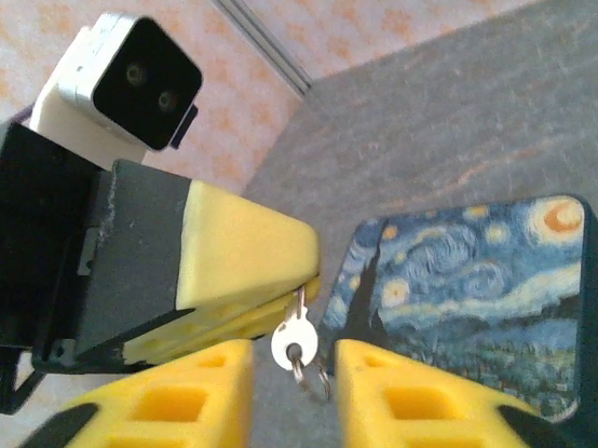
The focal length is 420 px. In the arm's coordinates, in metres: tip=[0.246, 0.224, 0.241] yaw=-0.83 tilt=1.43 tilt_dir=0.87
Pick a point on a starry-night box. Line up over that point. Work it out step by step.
Starry-night box: pixel (475, 290)
Where the gripper would land: below the image
Gap right in the image: about 0.009 m
Gap up in the image: about 0.114 m
Image right, in the arm's axes = (cos(yaw), sin(yaw)) = (cos(-0.83), sin(-0.83)) = (0.675, -0.738)
Image up, in the arm's axes = (-sin(yaw), cos(yaw)) = (0.738, 0.675)
Move = gap right * image right + gap up * image up = 0.009 * (0.675, -0.738) + 0.114 * (0.738, 0.675) = (0.090, 0.070) m
New position = tip + move = (0.246, 0.224) + (0.090, 0.070) = (0.336, 0.294) m
Distance to move = sqrt(0.090^2 + 0.070^2) = 0.114 m
Already lined up (within 0.02 m)? 0.114 >= 0.02, so no
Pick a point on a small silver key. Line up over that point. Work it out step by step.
Small silver key: pixel (294, 347)
Where the gripper would land: below the image
Gap right in the image: about -0.012 m
Gap up in the image: about 0.015 m
Image right, in the arm's axes = (cos(yaw), sin(yaw)) = (cos(-0.83), sin(-0.83)) = (0.675, -0.738)
Image up, in the arm's axes = (-sin(yaw), cos(yaw)) = (0.738, 0.675)
Move = gap right * image right + gap up * image up = -0.012 * (0.675, -0.738) + 0.015 * (0.738, 0.675) = (0.003, 0.019) m
New position = tip + move = (0.246, 0.224) + (0.003, 0.019) = (0.249, 0.243) m
Distance to move = sqrt(0.003^2 + 0.019^2) = 0.019 m
Already lined up (within 0.02 m)? 0.019 < 0.02, so yes
